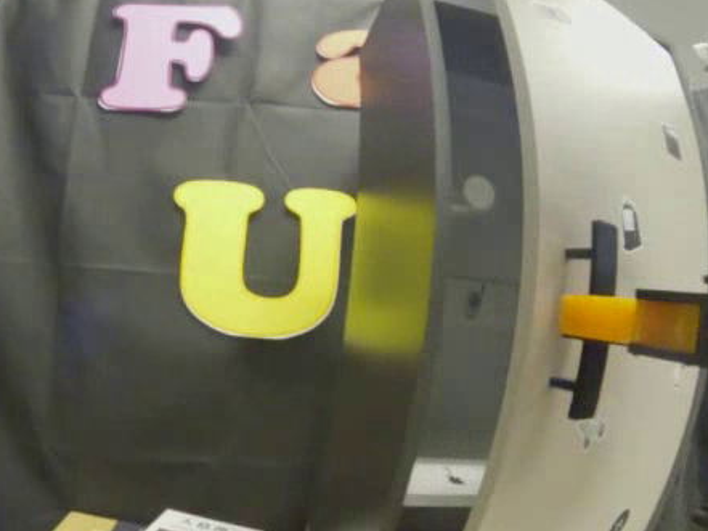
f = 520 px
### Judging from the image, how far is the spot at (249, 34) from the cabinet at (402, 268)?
34.3 in.

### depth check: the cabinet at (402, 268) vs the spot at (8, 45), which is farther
The spot at (8, 45).

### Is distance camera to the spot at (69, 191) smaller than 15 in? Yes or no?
No.

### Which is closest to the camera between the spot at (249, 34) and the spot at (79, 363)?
The spot at (79, 363).

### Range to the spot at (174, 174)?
38.8 in.

